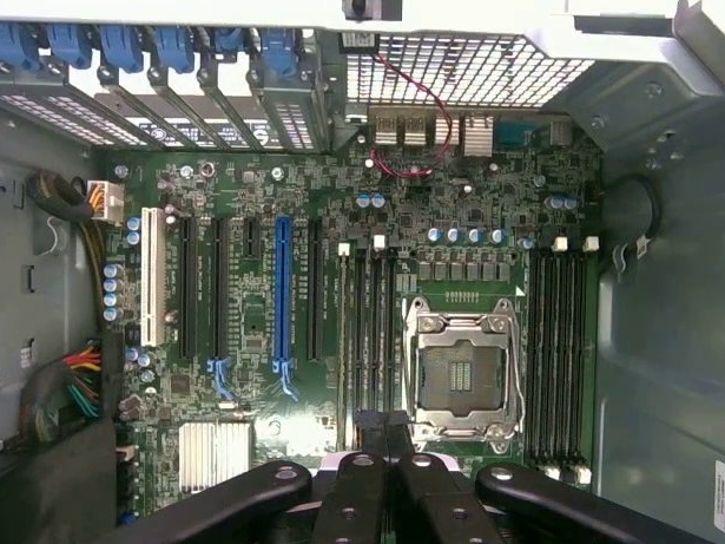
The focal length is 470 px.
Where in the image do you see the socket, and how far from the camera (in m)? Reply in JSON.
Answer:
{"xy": [459, 374], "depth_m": 0.304}

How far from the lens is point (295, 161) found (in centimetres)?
30.4

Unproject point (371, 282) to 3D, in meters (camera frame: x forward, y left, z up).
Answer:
(0.304, -0.006, -0.007)

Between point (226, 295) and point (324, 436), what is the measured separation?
0.112 metres

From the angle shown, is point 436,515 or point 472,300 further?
point 472,300

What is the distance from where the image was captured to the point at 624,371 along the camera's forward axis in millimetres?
285

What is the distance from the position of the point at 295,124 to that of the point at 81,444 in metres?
0.205

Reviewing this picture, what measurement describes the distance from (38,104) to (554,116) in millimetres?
274

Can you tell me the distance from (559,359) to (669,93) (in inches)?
6.91

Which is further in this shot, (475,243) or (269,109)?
(475,243)

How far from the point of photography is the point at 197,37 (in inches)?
7.38

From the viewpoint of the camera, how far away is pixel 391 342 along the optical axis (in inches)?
11.97

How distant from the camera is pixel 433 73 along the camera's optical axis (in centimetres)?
22.4

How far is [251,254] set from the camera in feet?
0.984

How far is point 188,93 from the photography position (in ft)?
0.672

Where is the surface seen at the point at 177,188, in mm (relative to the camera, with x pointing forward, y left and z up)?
(302, 120, 54)

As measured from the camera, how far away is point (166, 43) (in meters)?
0.179

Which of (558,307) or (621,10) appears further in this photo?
(558,307)
